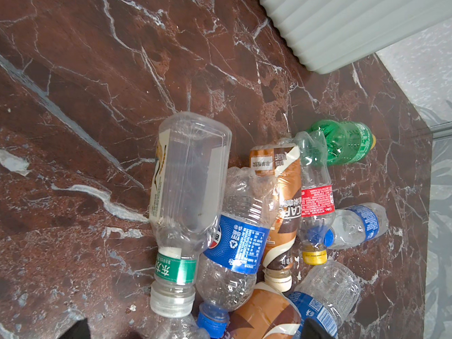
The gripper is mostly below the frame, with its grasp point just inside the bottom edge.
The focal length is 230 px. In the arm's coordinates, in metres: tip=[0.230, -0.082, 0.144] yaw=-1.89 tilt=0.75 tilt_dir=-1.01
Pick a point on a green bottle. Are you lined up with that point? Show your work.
Green bottle: pixel (350, 138)
Spot straight below the gripper: (114, 274)
Error right in the image ≈ 0.298 m
Error up in the image ≈ 0.152 m
Image right, in the arm's axes = (cos(yaw), sin(yaw)) = (cos(-1.89), sin(-1.89)) = (-0.314, -0.949)
Image up, in the arm's axes = (-sin(yaw), cos(yaw)) = (0.949, -0.314)
Move = error right × image right + error up × image up = 0.298 × (-0.314, -0.949) + 0.152 × (0.949, -0.314) = (0.051, -0.331) m
Goal = tip + move = (0.230, -0.082) + (0.051, -0.331) = (0.281, -0.413) m
Distance to move = √(0.051² + (-0.331)²) = 0.335 m
Lined up (within 0.02 m)? 0.335 ≥ 0.02, so no
